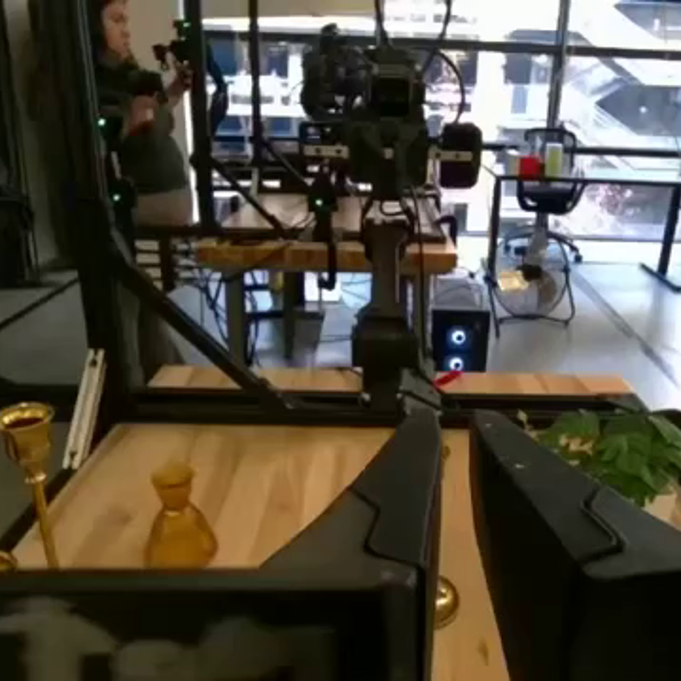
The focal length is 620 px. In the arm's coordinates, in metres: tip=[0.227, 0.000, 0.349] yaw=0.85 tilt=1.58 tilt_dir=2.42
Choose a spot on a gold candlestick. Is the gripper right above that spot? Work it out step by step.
Gold candlestick: pixel (25, 419)
Where the gripper would land: below the picture
Gap right in the picture ≈ -0.236 m
Gap up in the picture ≈ 0.226 m
Picture right, in the arm's axes = (cos(yaw), sin(yaw)) = (cos(0.85), sin(0.85)) = (0.660, 0.751)
Picture up, in the arm's axes = (-sin(yaw), cos(yaw)) = (-0.751, 0.660)
Move = gap right · picture right + gap up · picture up = -0.236 · (0.660, 0.751) + 0.226 · (-0.751, 0.660) = (-0.325, -0.028) m
New position = tip + move = (0.227, 0.000) + (-0.325, -0.028) = (-0.098, -0.028) m
Distance to move = √((-0.325)² + (-0.028)²) = 0.326 m
Lined up (within 0.02 m)? 0.326 ≥ 0.02, so no
